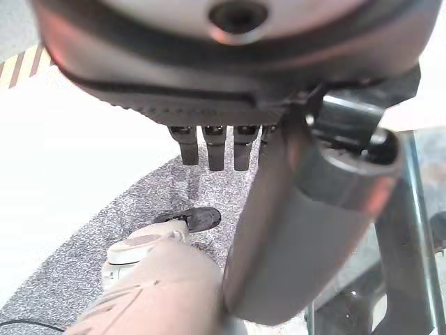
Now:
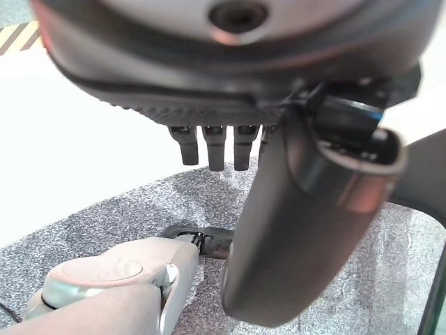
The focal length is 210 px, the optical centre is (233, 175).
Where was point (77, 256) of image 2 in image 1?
[89, 264]
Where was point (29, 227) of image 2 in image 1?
[40, 256]
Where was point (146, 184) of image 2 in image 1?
[124, 191]
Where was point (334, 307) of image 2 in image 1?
hidden
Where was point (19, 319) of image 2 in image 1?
[62, 328]
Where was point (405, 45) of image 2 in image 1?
on the gripper
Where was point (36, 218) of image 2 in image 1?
[43, 248]
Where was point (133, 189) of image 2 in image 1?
[115, 198]
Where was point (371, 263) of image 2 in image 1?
hidden
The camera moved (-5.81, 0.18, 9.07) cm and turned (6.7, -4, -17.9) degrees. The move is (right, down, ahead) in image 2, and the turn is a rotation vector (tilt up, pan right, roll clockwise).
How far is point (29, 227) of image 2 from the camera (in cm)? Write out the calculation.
Match in image 1: (40, 256)
Lens distortion: small
Corrected for the turn = (40, 256) rotated by (-6.7, 4, 17.9) degrees = (41, 218)
Disparity in x = 41 - 29 = 12 px
Pixels from centre = 41 - 233 = -192 px
Depth = (focal length * move right - pixels from centre * move ahead) / disparity = (210 * (-5.81) - (-192) * 9.07) / 12 = (-1220.1 - (-1741.44)) / 12 = 521.34 / 12 = 43.4 cm
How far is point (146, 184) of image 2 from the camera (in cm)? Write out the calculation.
Match in image 1: (124, 191)
Lens distortion: small
Corrected for the turn = (124, 191) rotated by (-6.7, 4, 17.9) degrees = (138, 183)
Disparity in x = 138 - 146 = -8 px, too small to triangulate
Depth by eye ~ 47.6 cm
